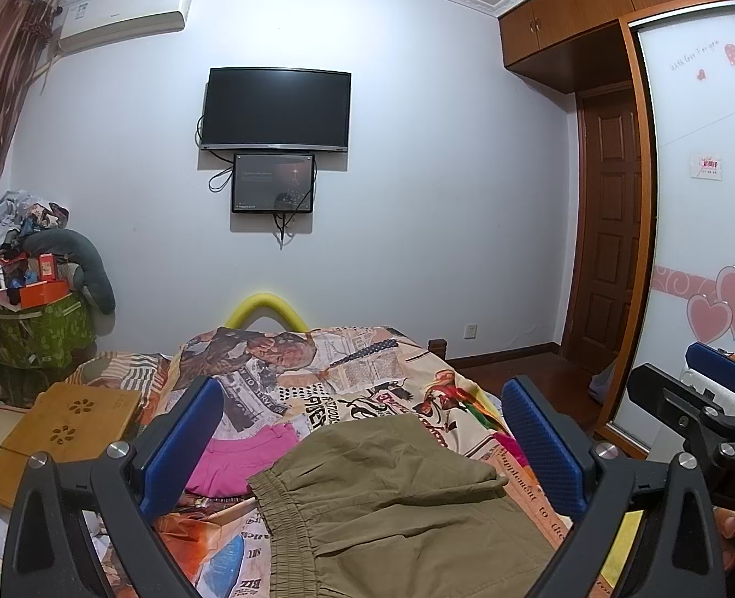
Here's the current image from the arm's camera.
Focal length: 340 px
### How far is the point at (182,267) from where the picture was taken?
Around 1.53 m

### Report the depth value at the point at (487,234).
Around 2.00 m

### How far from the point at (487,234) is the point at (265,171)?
Around 1.37 m

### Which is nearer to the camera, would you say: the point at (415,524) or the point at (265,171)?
The point at (415,524)

